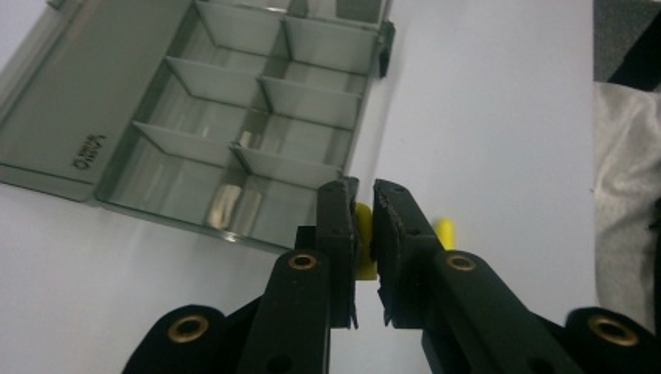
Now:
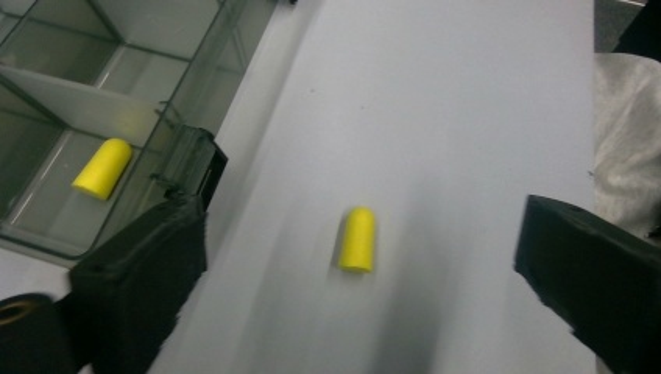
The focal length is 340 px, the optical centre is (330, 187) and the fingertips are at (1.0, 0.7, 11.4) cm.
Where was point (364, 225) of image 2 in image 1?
[449, 230]
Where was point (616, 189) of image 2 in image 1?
[620, 192]
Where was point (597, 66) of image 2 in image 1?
[600, 96]
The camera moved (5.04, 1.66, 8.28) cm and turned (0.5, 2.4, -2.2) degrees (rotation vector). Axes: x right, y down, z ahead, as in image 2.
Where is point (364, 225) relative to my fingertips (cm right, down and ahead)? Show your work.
In image 1: (449, 230)
Lens distortion: small
Corrected for the turn = (449, 230) rotated by (-0.5, -2.4, 2.2) degrees = (432, 237)
Shift in x = 432 - 364 = 68 px
Pixels from centre = 432 - 330 = 102 px
Depth = (focal length * move right - pixels from centre * move ahead) / shift = (340 * 5.04 - 102 * 8.28) / 68 = (1713.6 - 844.56) / 68 = 869.04 / 68 = 12.8 cm
Right of the camera = (x - centre x) * depth / focal length = (364 - 330) * 12.8 / 340 = 1.3 cm
Down from the camera = (y - centre y) * depth / focal length = (225 - 187) * 12.8 / 340 = 1.4 cm
Offset = (right, down, depth) - fingertips = (1.3, 1.4, 12.8) - (1.0, 0.7, 11.4) = (0.3, 0.7, 1.4) cm
Between the fingers? maybe
